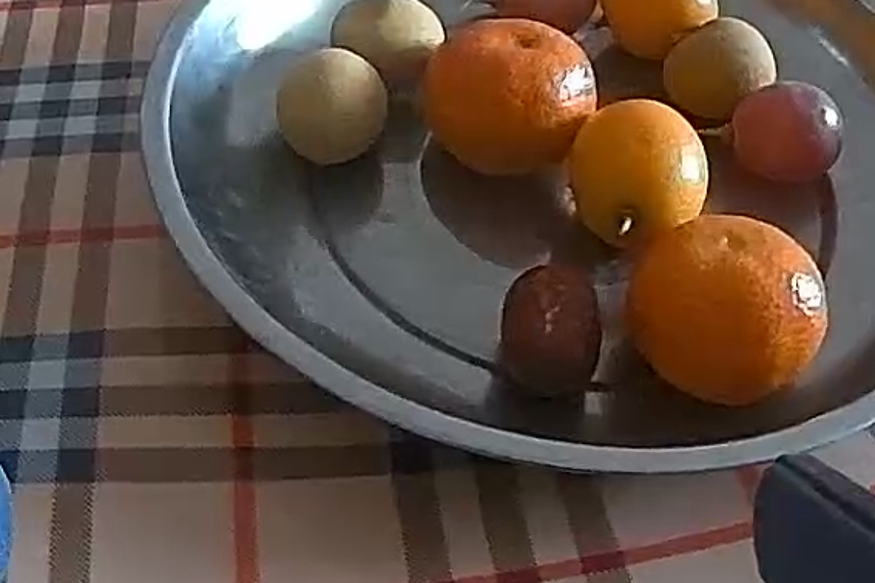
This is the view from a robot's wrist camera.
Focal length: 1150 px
Sliding the big orange mandarin at (727,310) away from the small dark reddish-brown fruit at (554,326)? Push it right or left, as the camera sees it?
Right.
From the camera's view, which side of the big orange mandarin at (727,310) should you push, left or right, to slide it away from the small dark reddish-brown fruit at (554,326)?
Left.
